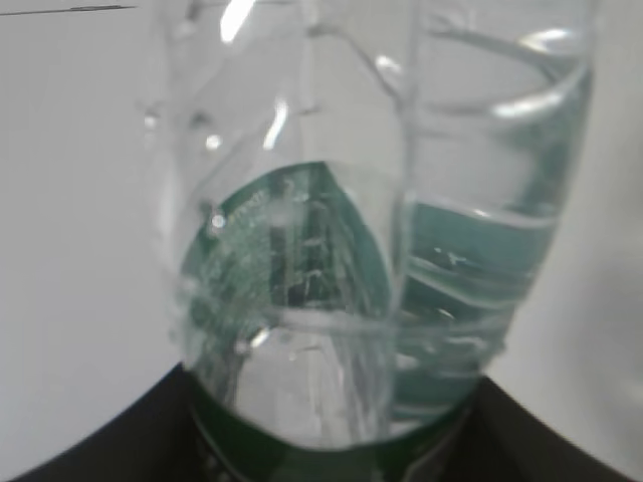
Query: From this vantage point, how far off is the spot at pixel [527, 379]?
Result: Looks like 21.1cm.
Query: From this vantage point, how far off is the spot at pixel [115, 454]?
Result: Looks like 7.0cm.
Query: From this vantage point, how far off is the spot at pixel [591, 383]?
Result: Looks like 17.1cm.
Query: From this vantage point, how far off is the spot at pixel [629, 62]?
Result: Looks like 14.2cm.
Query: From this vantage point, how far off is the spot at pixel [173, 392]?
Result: Looks like 8.8cm.
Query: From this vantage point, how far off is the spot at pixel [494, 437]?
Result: Looks like 7.7cm.
